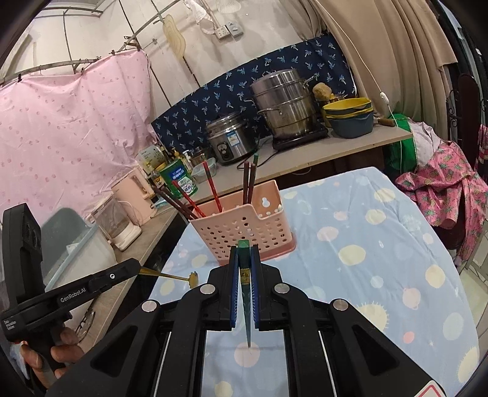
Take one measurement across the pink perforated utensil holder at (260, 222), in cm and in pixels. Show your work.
True size ≈ 17.8 cm
Edge pixels: (204, 241), (285, 214)
Apparent size = √((285 - 204)² + (241 - 214)²) = 85 px
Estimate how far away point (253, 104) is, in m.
1.092
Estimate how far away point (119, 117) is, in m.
0.947
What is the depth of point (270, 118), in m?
0.819
